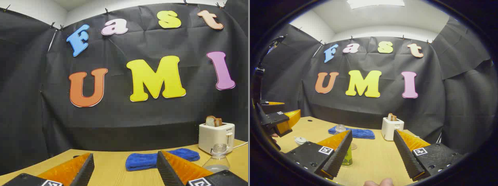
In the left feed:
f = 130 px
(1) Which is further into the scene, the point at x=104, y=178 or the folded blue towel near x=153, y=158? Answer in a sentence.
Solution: Looking at the point at x=104, y=178 and the folded blue towel near x=153, y=158, the one further back is the folded blue towel near x=153, y=158.
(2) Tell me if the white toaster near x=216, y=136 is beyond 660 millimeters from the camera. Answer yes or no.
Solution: No.
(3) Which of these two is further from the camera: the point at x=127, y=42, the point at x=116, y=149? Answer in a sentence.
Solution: From the camera's viewpoint, the farther of the point at x=127, y=42 and the point at x=116, y=149 is the point at x=127, y=42.
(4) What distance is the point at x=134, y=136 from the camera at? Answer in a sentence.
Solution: The point at x=134, y=136 has a depth from the camera of 666 millimeters.
